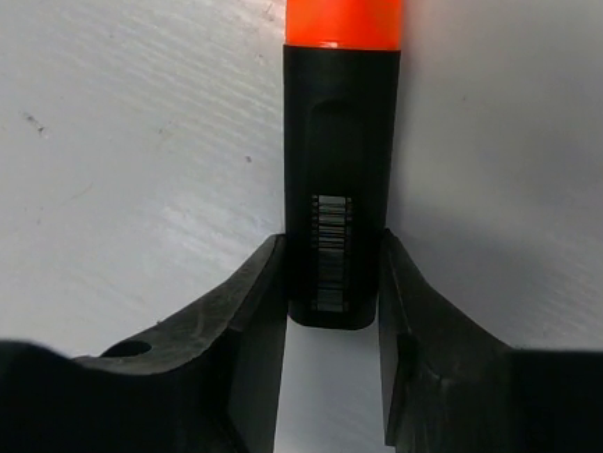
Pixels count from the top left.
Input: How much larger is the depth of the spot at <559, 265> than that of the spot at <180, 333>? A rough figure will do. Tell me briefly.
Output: 6 cm behind.
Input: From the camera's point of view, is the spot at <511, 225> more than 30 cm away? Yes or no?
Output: no
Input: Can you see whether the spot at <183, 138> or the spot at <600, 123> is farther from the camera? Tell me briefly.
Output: The farther one is the spot at <183, 138>.
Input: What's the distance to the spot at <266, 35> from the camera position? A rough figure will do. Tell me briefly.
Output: It's about 14 cm away.
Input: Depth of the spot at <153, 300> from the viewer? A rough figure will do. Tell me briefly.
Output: It's about 17 cm away.
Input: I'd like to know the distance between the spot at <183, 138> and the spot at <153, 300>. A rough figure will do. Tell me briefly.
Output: ~5 cm
